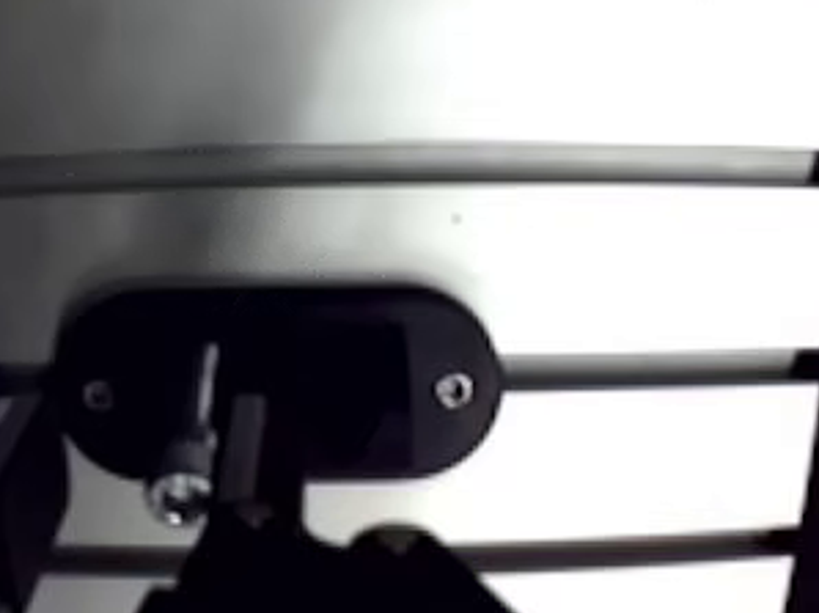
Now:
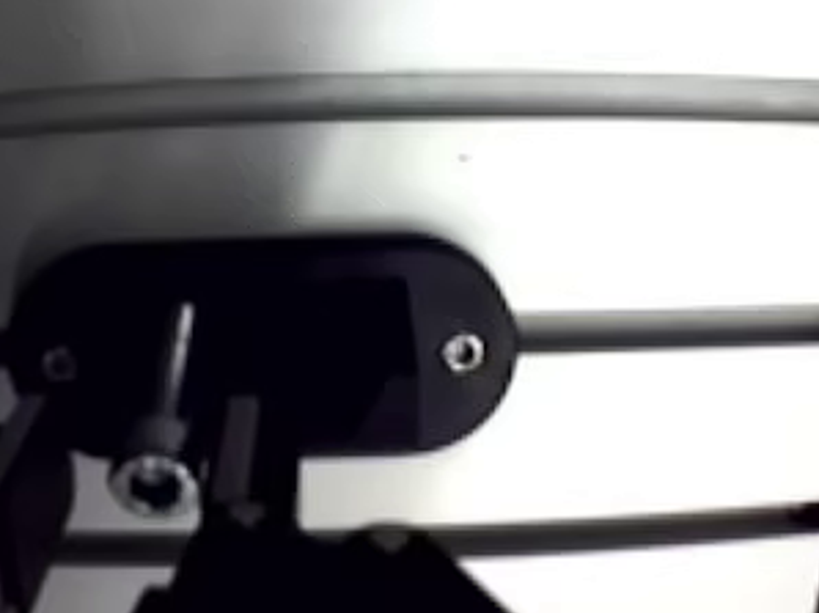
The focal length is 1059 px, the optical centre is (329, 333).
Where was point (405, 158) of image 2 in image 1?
[406, 218]
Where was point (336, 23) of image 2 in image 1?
[344, 98]
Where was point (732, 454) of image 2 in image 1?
[699, 484]
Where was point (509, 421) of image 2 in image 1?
[495, 451]
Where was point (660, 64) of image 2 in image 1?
[632, 135]
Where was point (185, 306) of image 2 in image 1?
[210, 346]
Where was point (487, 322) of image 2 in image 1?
[477, 364]
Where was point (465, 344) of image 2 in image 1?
[456, 383]
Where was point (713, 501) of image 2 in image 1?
[681, 526]
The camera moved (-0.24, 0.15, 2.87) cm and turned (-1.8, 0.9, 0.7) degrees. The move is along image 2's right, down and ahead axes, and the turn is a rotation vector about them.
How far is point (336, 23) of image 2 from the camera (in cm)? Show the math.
In image 1: (344, 98)
Lens distortion: too large to triangulate
Estimated depth ≈ 19.8 cm
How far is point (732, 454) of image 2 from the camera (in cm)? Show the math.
In image 1: (699, 484)
Lens distortion: too large to triangulate
Estimated depth ≈ 22.9 cm
